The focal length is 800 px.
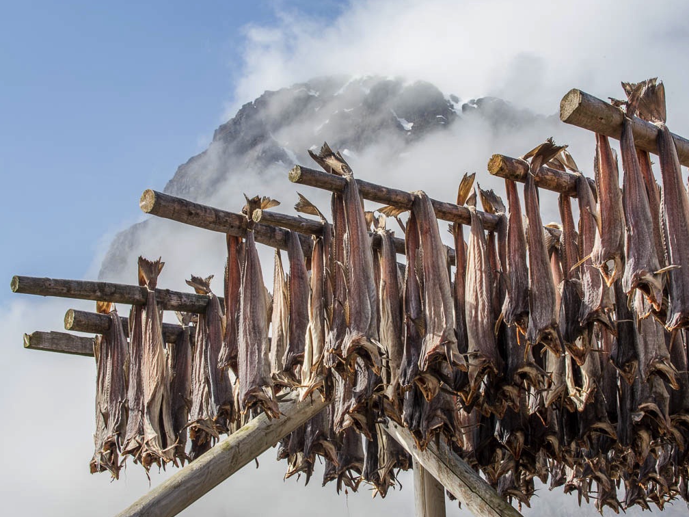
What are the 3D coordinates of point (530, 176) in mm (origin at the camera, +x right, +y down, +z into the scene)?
(1037, -458, 4419)

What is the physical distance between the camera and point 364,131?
109 ft

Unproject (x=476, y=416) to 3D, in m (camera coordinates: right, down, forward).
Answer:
(0.96, 1.15, 5.84)

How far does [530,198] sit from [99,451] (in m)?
3.85

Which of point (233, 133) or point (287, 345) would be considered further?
point (233, 133)

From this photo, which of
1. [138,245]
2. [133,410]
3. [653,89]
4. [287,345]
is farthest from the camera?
[138,245]

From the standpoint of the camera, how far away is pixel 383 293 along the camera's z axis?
468 centimetres

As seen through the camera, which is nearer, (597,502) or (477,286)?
(477,286)

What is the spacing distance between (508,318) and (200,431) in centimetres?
266

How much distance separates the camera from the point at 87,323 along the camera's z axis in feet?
20.2

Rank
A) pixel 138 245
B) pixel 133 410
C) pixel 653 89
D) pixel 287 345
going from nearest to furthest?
pixel 653 89 → pixel 287 345 → pixel 133 410 → pixel 138 245

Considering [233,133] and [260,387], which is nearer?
[260,387]

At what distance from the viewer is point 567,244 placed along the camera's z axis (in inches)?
183

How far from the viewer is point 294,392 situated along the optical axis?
5753 mm

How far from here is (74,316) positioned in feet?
19.8

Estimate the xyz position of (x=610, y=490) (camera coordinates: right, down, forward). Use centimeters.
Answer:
(225, 196, 671)

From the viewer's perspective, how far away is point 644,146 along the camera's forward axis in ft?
13.4

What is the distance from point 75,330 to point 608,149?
4.19 metres

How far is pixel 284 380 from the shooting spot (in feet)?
16.4

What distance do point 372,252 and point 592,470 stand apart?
8.62 ft

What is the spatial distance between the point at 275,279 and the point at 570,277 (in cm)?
190

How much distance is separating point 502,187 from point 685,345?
1720cm

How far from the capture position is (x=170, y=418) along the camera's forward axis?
595 cm
